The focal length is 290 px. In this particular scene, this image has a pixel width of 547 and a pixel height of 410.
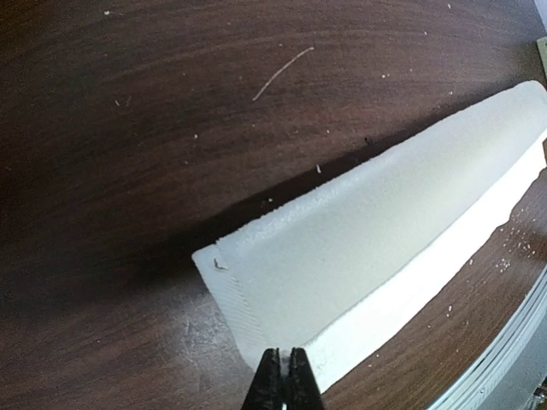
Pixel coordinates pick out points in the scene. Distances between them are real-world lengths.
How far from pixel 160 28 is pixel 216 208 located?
104 millimetres

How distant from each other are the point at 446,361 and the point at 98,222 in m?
0.33

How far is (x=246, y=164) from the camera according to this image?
0.15 metres

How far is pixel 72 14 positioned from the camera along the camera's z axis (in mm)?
102

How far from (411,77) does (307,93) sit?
98 millimetres

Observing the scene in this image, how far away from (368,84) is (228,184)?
116 millimetres

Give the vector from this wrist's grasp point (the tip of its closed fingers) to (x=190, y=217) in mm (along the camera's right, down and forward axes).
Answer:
(-46, -51, 46)

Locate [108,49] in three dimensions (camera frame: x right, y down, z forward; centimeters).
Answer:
(-8.9, -8.5, 11.4)

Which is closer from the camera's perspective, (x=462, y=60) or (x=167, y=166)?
(x=167, y=166)

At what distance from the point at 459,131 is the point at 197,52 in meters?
0.22

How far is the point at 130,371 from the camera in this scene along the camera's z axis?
5.14 inches

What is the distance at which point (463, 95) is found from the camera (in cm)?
21.9

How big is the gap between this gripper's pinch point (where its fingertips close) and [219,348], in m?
0.07

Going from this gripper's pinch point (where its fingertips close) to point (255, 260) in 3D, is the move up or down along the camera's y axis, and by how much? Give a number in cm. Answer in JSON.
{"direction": "up", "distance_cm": 2.9}

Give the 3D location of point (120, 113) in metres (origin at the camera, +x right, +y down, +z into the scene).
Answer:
(-0.079, -0.050, 0.121)

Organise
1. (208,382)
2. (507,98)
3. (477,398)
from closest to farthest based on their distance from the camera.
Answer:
(208,382), (507,98), (477,398)

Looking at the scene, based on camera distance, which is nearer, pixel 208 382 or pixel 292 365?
pixel 292 365

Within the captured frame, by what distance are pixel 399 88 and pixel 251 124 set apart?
119 mm

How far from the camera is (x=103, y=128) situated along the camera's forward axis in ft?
0.39

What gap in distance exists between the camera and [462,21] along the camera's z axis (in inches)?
8.74

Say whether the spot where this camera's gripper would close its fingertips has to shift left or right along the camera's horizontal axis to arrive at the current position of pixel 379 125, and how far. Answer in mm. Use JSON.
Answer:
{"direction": "right", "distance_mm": 66}

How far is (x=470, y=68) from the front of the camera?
0.23m

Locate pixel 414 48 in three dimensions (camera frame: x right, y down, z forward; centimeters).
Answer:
(10.9, -13.5, 19.1)

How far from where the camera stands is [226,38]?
0.14 meters

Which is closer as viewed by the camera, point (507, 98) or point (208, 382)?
point (208, 382)

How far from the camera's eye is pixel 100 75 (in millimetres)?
114

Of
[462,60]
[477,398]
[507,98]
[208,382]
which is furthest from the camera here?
[477,398]
